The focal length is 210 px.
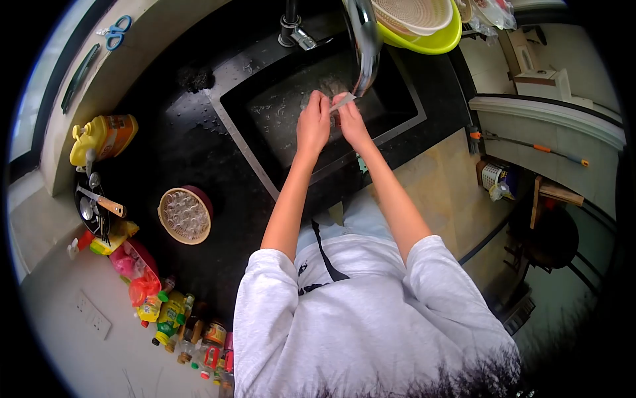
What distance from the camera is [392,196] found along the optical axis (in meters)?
0.380

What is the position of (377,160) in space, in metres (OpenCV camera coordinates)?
(0.114, -0.075, 0.395)

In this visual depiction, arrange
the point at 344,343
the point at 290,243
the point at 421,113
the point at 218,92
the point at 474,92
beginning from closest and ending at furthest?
the point at 344,343 < the point at 290,243 < the point at 218,92 < the point at 421,113 < the point at 474,92

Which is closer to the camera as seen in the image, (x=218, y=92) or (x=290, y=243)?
(x=290, y=243)

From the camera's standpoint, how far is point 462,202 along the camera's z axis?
166.3 cm

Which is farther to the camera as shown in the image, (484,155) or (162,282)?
(484,155)

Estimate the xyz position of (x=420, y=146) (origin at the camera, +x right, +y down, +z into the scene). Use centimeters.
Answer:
(29.8, -15.3, 54.3)

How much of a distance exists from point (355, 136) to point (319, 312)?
332mm

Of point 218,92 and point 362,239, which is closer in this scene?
point 218,92

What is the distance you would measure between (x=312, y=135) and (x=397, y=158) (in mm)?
295

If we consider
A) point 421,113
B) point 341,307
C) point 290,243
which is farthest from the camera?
point 421,113

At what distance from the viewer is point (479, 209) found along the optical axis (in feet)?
5.716

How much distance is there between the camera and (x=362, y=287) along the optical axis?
0.340 metres

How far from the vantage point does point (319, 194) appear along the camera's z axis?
1.860 feet

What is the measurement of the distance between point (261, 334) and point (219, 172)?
1.344 feet

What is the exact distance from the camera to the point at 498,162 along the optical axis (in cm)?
128.1

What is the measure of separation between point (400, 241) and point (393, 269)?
0.117m

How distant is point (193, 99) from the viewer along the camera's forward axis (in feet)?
1.342

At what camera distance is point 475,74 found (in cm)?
107.4

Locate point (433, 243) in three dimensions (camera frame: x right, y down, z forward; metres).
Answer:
(0.201, 0.082, 0.319)

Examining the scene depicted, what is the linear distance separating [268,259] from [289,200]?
112 mm

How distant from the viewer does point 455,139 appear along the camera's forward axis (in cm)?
144.5

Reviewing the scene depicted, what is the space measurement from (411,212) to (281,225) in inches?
9.68
